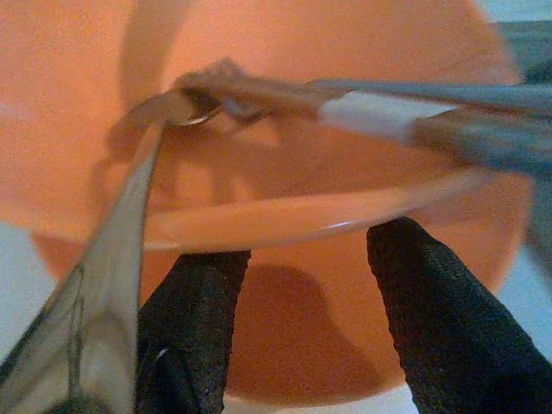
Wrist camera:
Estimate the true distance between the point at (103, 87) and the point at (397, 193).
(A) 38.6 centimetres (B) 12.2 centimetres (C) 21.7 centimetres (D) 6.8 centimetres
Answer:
(B)
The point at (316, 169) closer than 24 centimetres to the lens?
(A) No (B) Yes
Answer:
(B)
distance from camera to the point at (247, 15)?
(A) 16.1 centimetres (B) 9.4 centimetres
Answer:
(A)
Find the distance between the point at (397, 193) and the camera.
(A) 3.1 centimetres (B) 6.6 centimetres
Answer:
(B)
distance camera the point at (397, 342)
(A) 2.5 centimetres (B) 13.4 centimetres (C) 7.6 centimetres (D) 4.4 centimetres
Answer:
(C)
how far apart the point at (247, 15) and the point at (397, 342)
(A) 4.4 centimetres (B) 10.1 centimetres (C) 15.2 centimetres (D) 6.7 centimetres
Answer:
(C)
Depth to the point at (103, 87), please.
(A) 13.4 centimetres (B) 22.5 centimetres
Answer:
(A)
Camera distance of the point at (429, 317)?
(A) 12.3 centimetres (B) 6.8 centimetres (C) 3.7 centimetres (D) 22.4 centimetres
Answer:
(B)
